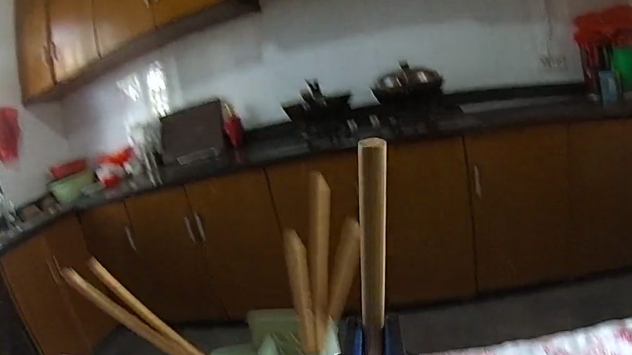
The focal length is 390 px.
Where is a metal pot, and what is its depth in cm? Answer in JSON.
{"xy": [406, 83], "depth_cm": 138.9}
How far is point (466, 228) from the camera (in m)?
1.405
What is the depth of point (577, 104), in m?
1.393
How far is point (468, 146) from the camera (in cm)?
129.2
